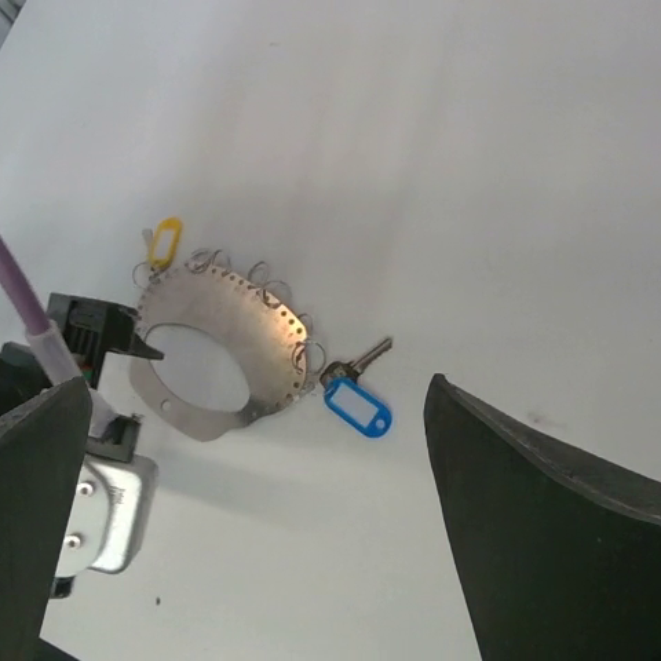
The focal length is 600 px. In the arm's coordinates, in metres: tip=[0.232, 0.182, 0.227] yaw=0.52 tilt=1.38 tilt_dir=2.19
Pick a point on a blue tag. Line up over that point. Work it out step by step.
Blue tag: at (355, 405)
Spot straight below the gripper: (442, 522)
Offset right in the picture ≈ -0.043 m
Offset up in the picture ≈ 0.073 m
Picture right, in the arm's axes = (cos(yaw), sin(yaw)) = (cos(0.52), sin(0.52)) = (0.868, 0.497)
Picture up, in the arm's axes = (-sin(yaw), cos(yaw)) = (-0.497, 0.868)
Move = offset right × picture right + offset up × picture up = -0.043 × (0.868, 0.497) + 0.073 × (-0.497, 0.868) = (-0.074, 0.042) m
Goal = tip + move = (0.232, 0.182) + (-0.074, 0.042) = (0.158, 0.224) m
Distance to move = √((-0.074)² + 0.042²) = 0.085 m
Lined up to begin with (within 0.02 m)? 0.085 ≥ 0.02, so no
